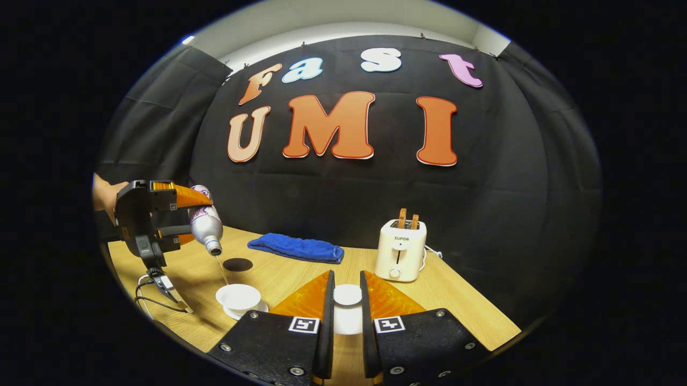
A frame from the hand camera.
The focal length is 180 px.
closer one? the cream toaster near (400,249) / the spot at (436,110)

cream toaster near (400,249)

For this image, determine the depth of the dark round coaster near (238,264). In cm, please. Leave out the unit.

41.2

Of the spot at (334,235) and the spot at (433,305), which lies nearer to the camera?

spot at (433,305)

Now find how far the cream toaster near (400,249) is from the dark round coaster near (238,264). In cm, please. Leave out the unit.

46.5

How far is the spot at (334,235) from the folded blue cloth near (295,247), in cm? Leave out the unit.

16.1

